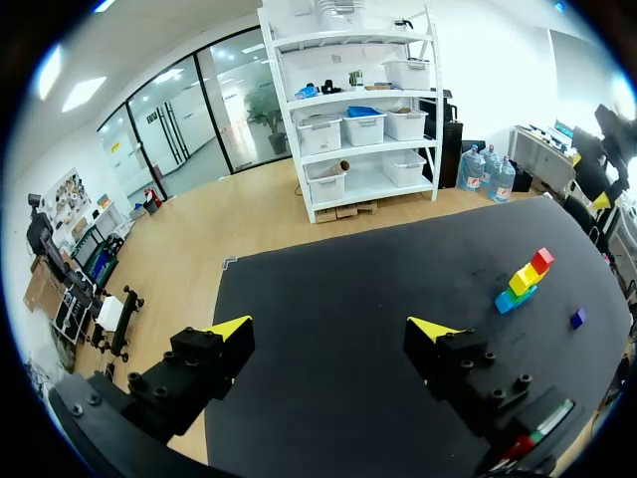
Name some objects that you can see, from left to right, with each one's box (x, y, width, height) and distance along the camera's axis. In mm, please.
- green potted plant: [245, 82, 42, 72], 2376 mm
- white plastic bin: [297, 116, 45, 38], 1267 mm
- white plastic bin: [306, 162, 40, 42], 1582 mm
- cardboard box: [315, 208, 22, 15], 1723 mm
- cardboard box: [336, 204, 22, 15], 1699 mm
- white plastic bin: [342, 112, 45, 34], 1271 mm
- white plastic bin: [382, 150, 44, 37], 1512 mm
- white plastic bin: [385, 110, 43, 30], 1280 mm
- yellow block: [407, 317, 57, 26], 85 mm
- large water bottle: [457, 144, 28, 48], 1613 mm
- large water bottle: [482, 144, 17, 42], 1500 mm

